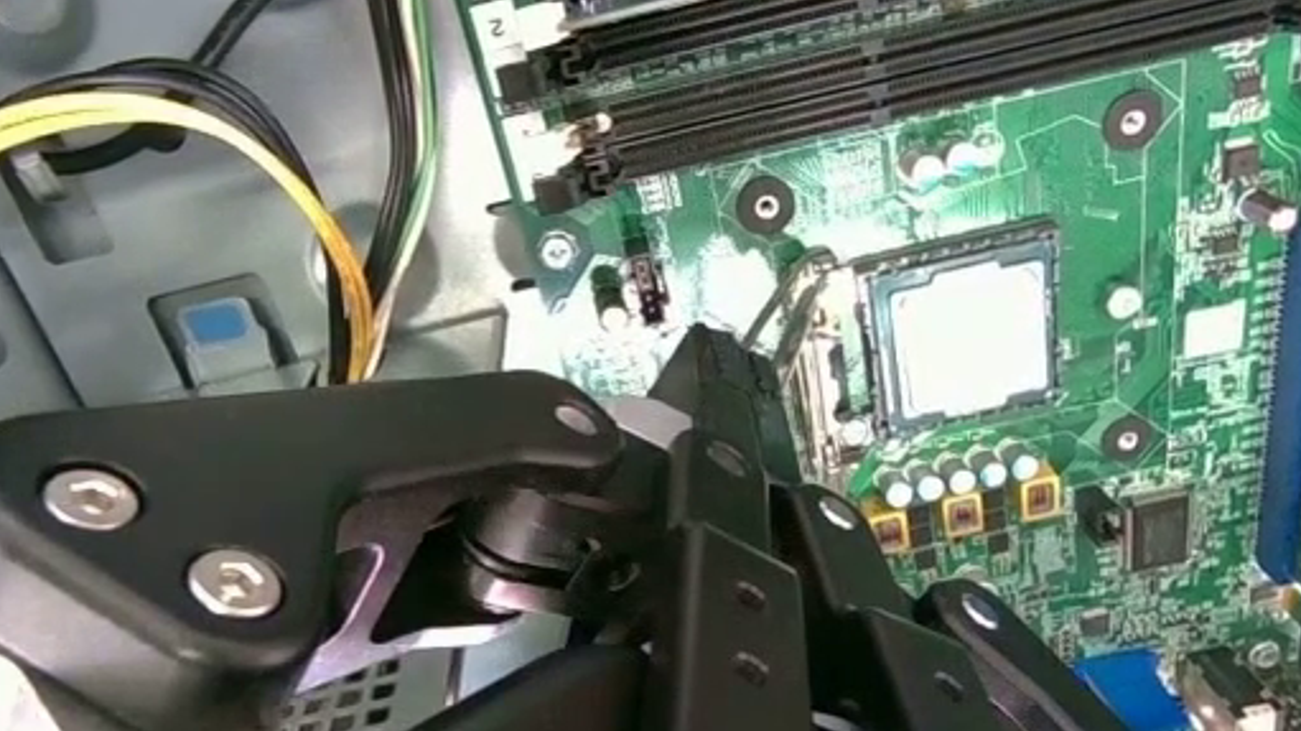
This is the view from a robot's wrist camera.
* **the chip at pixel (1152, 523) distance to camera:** 10 inches
